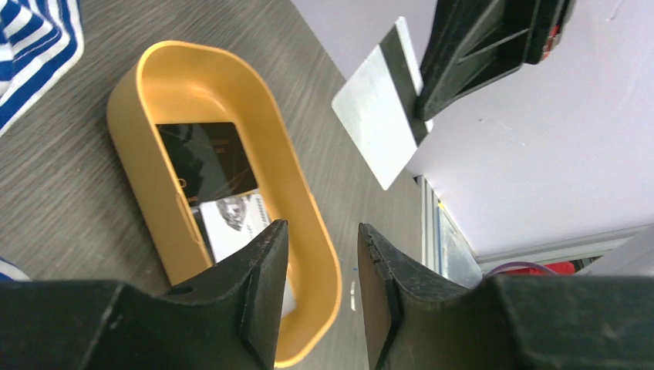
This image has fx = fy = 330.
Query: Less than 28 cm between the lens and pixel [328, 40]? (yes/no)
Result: no
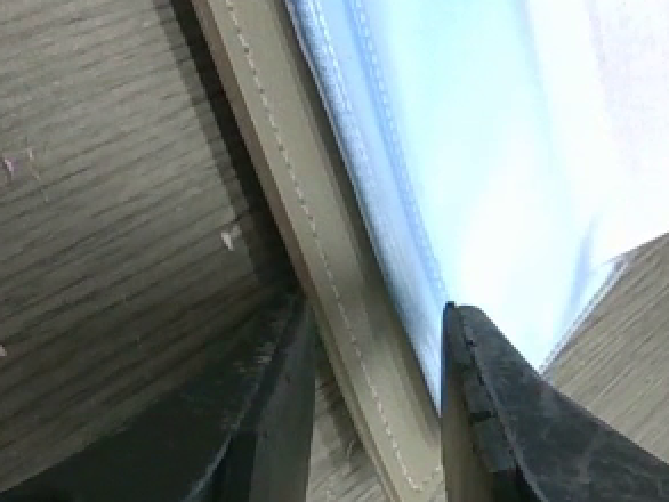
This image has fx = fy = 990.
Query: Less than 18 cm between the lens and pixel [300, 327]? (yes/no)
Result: yes
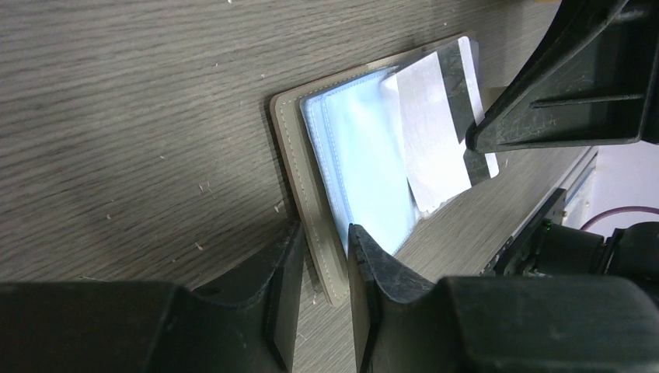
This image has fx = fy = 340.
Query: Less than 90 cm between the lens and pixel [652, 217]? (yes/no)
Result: yes
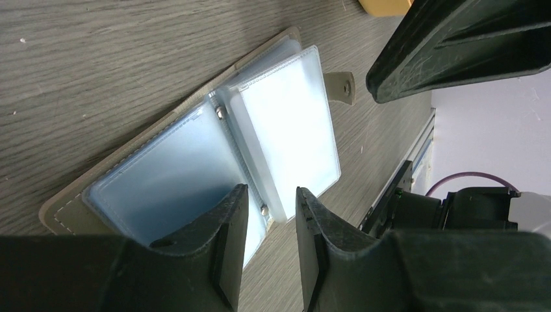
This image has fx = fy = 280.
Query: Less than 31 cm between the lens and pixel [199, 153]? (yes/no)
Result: yes
